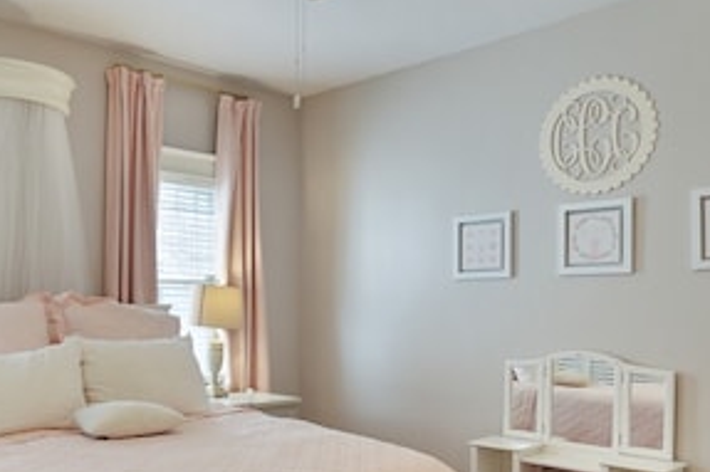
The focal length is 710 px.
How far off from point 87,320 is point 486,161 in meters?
2.27

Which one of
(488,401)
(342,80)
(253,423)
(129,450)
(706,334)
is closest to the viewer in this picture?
(129,450)

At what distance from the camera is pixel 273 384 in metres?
4.71

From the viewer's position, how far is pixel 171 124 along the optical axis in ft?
14.1

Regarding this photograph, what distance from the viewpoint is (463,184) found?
4167mm

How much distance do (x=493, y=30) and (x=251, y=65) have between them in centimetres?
138

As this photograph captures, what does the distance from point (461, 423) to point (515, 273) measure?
90cm

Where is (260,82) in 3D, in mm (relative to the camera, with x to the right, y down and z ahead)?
(-631, -966, 4711)

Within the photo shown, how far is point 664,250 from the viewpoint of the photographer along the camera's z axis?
11.4 ft

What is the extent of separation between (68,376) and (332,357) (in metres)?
2.30

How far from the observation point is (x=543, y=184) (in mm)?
3878

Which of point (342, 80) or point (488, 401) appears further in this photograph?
point (342, 80)

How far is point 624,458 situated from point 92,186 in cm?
300

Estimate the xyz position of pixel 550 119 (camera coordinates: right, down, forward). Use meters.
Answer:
(0.95, -0.56, 3.86)

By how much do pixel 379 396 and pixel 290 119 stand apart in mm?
1975

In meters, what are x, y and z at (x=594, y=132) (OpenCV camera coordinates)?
(1.13, -0.48, 3.73)

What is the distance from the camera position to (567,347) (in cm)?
371

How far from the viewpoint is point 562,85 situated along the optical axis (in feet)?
12.6

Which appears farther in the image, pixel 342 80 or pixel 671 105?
pixel 342 80

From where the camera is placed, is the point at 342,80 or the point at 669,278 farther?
the point at 342,80

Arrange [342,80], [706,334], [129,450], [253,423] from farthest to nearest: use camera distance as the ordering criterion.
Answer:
[342,80]
[706,334]
[253,423]
[129,450]

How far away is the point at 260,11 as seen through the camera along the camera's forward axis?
11.8 ft

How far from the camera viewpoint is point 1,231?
3.27m
